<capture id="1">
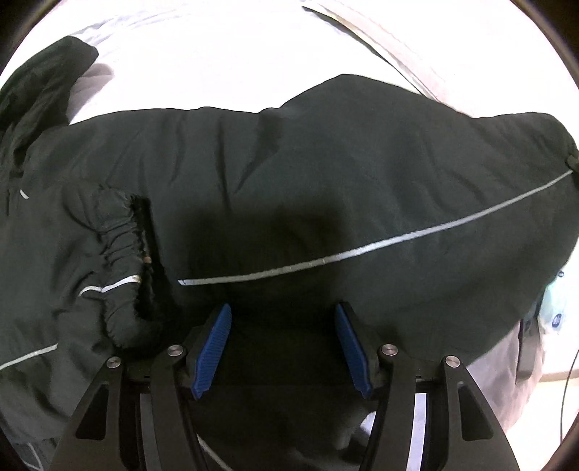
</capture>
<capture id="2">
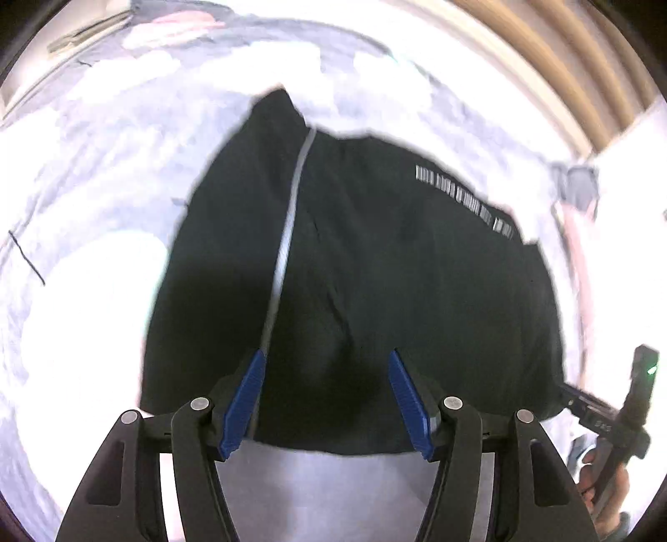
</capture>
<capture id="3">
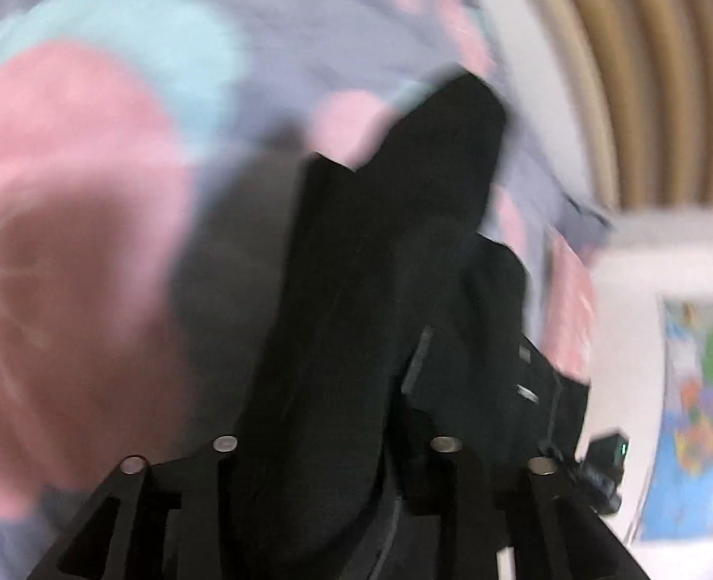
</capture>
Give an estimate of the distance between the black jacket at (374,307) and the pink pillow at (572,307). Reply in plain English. Just about 0.891 m.
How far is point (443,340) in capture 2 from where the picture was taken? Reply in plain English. It's roughly 0.199 m from the lens.
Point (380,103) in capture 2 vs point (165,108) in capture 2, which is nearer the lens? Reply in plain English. Looks like point (165,108) in capture 2.
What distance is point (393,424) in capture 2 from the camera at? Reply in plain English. Depth: 0.175 m.
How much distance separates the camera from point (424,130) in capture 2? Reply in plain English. It's 0.428 m away.
